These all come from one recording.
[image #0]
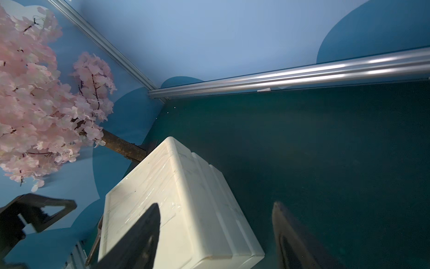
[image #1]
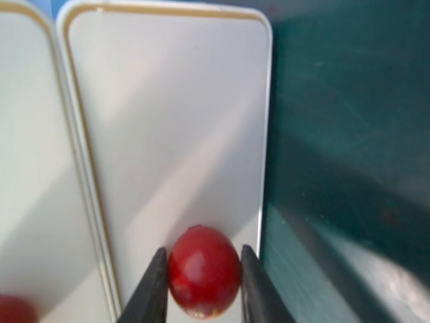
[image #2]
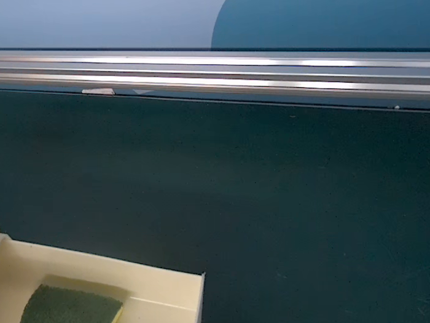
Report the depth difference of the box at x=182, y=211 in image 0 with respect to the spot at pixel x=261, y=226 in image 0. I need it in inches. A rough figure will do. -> approximately -5 in
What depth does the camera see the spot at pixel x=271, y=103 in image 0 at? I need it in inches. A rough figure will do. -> approximately 20 in
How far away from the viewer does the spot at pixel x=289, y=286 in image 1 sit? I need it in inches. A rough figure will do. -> approximately 4 in
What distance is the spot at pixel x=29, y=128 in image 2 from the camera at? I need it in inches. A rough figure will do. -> approximately 21 in
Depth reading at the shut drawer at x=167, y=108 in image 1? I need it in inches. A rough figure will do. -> approximately 3 in
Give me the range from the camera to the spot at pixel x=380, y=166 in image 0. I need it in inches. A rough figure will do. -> approximately 12 in
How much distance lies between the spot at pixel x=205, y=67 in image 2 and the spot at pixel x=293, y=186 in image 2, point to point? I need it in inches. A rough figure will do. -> approximately 6 in
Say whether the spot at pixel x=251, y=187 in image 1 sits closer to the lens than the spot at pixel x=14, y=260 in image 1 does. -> no
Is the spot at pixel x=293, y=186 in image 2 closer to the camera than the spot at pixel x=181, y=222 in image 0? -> no
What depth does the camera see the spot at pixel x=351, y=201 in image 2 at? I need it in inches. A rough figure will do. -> approximately 18 in
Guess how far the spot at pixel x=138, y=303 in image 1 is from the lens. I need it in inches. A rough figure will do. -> approximately 3 in
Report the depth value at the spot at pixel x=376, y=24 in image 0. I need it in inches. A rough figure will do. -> approximately 11 in
